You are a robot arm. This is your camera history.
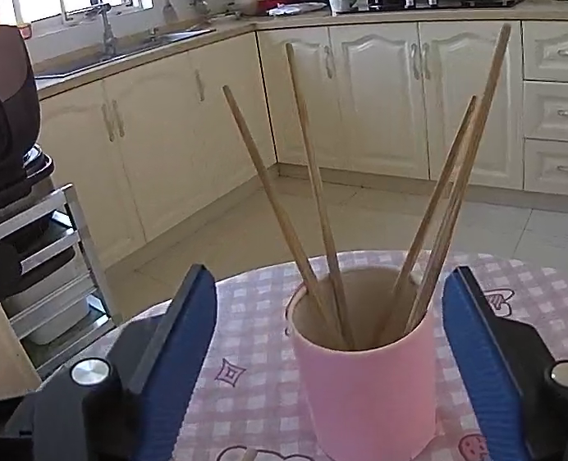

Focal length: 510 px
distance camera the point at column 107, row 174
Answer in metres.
about 1.71 m
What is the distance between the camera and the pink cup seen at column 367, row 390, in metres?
about 0.25 m
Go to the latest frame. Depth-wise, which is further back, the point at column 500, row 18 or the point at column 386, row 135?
the point at column 386, row 135
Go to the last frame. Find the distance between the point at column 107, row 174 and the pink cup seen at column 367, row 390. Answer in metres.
about 1.63 m
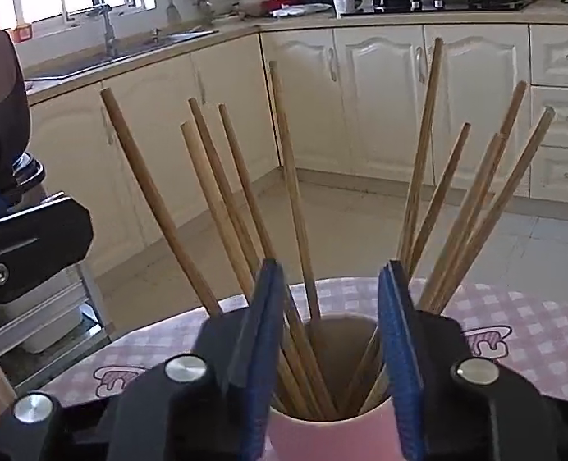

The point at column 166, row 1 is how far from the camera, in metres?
about 2.35 m
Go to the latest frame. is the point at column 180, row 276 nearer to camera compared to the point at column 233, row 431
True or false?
false
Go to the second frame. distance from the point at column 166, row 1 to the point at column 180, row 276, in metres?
about 1.43 m
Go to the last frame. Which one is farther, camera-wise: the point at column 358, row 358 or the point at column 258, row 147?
the point at column 258, row 147
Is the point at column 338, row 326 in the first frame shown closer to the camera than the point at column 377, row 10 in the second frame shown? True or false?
true
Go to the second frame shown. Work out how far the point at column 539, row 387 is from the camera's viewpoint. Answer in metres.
about 0.31 m
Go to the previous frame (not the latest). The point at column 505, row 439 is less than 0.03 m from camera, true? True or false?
false
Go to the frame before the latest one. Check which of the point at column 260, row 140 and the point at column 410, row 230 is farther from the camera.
the point at column 260, row 140
